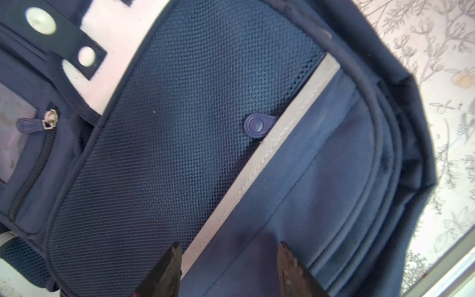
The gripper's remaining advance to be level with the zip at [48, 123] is 0.078 meters.
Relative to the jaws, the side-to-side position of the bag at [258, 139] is 0.016 meters right.
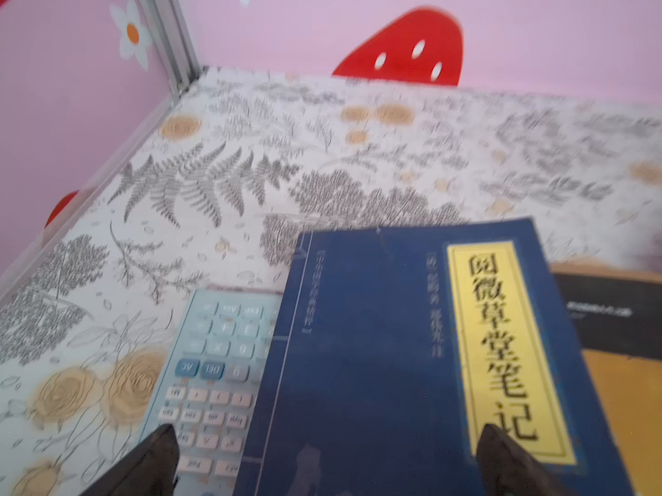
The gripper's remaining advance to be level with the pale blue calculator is 0.058 meters.
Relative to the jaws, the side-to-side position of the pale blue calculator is 0.064 meters left.
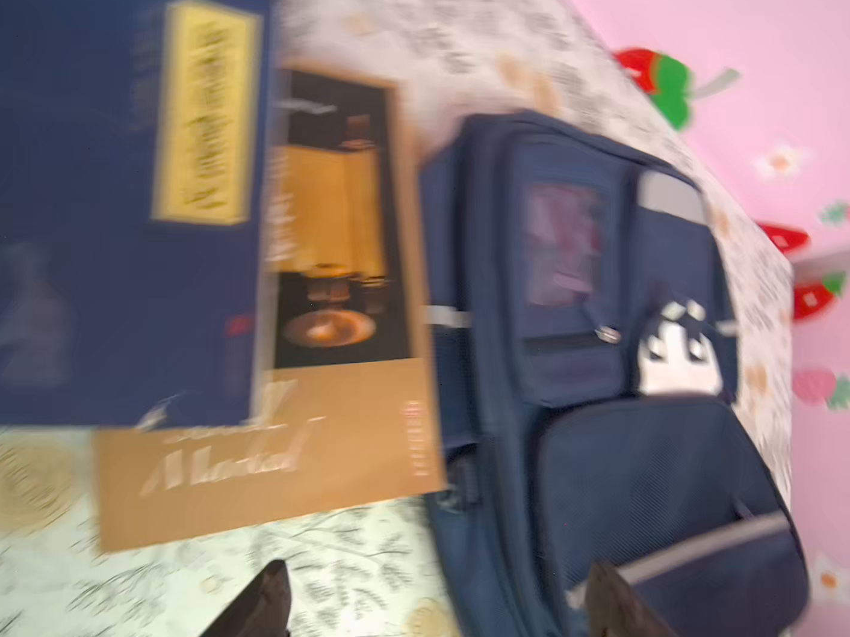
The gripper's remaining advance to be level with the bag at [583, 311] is 0.202 meters.
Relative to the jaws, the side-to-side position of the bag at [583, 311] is 0.104 meters right.
